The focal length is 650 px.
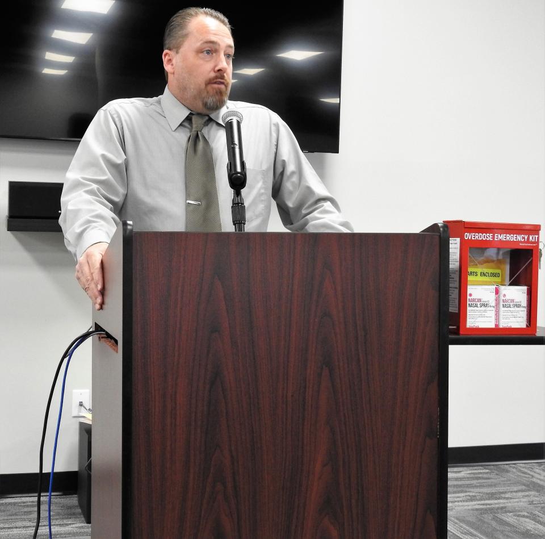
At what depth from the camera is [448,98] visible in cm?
298

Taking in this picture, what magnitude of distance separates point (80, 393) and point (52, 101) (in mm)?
1149

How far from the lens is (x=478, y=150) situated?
3.03 metres

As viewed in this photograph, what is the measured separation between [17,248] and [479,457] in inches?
88.7

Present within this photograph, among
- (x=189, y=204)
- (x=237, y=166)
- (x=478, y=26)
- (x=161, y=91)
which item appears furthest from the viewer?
(x=478, y=26)

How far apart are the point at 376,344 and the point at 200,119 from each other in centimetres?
103

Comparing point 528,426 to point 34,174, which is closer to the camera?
point 34,174

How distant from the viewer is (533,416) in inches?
123

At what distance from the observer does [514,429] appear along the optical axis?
10.1 ft

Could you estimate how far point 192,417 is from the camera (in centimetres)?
87

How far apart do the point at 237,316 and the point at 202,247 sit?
0.35 ft

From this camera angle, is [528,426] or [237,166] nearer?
[237,166]

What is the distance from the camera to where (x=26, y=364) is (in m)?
2.56

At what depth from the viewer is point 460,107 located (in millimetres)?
2998

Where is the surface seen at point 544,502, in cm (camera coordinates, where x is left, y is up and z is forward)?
(-106, -91, 253)

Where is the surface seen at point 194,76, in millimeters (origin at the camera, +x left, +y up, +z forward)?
(210, 517, 1734)

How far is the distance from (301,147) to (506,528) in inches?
64.5

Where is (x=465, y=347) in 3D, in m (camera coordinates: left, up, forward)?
(-0.90, -0.36, 3.02)

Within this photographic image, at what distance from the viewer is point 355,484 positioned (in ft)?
3.03

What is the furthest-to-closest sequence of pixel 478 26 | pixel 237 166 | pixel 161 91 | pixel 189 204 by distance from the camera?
pixel 478 26 → pixel 161 91 → pixel 189 204 → pixel 237 166

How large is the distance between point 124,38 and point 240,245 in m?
1.89

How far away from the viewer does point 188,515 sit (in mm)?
865
